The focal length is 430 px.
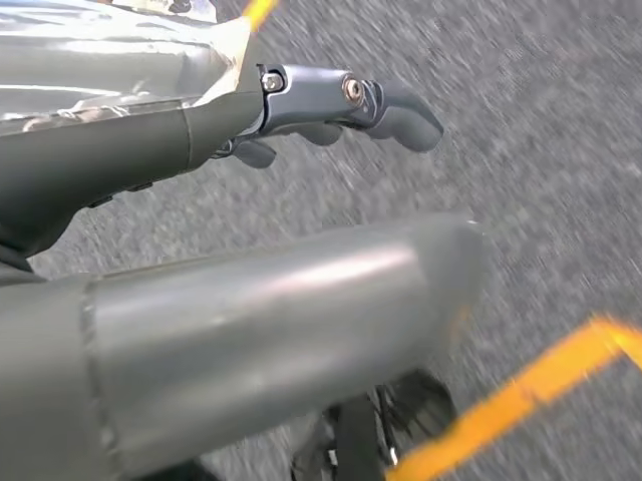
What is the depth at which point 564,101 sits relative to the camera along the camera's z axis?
454 mm

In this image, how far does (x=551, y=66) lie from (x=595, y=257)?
0.211 m

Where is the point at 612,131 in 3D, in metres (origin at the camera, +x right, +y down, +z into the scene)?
(0.301, -0.112, 0.435)

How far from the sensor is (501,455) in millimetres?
484

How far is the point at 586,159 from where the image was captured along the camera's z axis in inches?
17.57

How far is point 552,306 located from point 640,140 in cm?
19.1

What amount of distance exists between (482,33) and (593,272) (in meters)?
0.293

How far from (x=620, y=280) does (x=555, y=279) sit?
0.062m

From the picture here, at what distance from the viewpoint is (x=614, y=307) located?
0.443 m

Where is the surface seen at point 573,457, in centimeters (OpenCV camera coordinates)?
(27.3, 23.5, 45.3)

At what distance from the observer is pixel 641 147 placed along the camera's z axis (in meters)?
0.424

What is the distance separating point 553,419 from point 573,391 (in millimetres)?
39

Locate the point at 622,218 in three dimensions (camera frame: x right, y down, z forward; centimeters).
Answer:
(31.3, -2.2, 43.7)

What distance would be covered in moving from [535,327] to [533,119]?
9.08 inches

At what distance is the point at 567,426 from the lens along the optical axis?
460mm

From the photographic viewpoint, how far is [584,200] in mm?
450

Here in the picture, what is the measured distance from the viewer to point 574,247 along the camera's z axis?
45.9 cm

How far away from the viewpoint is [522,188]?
0.475m
